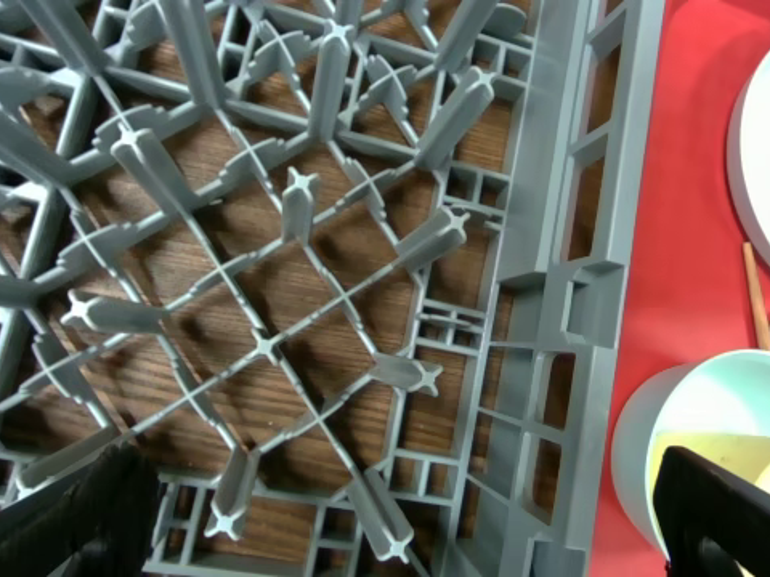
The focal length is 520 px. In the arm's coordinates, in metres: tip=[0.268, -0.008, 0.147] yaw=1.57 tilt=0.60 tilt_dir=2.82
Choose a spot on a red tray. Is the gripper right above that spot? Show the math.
Red tray: pixel (685, 318)
Going straight down, the gripper lands at: (337, 399)
Error right in the picture ≈ 0.197 m
Error up in the picture ≈ 0.041 m
Picture right, in the arm's axes = (cos(yaw), sin(yaw)) = (cos(1.57), sin(1.57)) = (0.001, 1.000)
Picture up, in the arm's axes = (-sin(yaw), cos(yaw)) = (-1.000, 0.001)
Move = error right * picture right + error up * picture up = 0.197 * (0.001, 1.000) + 0.041 * (-1.000, 0.001) = (-0.041, 0.197) m
Target = tip + move = (0.268, -0.008) + (-0.041, 0.197) = (0.227, 0.189) m
Distance to move = sqrt((-0.041)^2 + 0.197^2) = 0.201 m
Lined up (within 0.02 m)? 0.201 >= 0.02, so no
